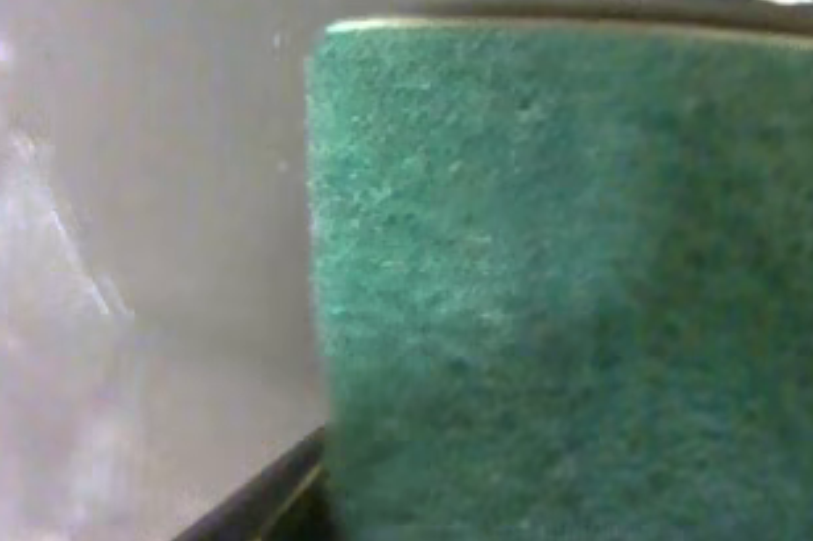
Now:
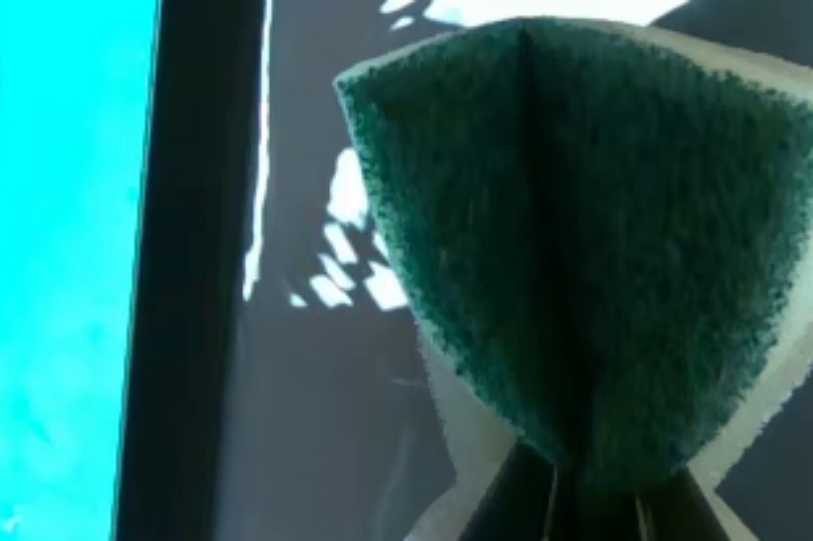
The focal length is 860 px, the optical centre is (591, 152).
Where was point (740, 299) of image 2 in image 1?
moved
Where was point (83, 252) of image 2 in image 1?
out of view
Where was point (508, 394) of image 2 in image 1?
moved
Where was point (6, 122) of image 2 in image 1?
out of view
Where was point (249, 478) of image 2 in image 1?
out of view
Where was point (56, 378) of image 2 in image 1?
out of view
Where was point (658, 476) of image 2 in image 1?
on the gripper
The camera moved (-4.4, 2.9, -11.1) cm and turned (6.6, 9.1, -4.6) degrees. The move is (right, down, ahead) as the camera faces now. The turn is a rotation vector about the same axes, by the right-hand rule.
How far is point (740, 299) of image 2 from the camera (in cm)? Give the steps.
Same point in image 1: it moved, so can't triangulate
Depth ≈ 8.0 cm
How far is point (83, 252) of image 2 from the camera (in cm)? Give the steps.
Same point in image 1: out of view, so can't triangulate
Depth ≈ 20.5 cm
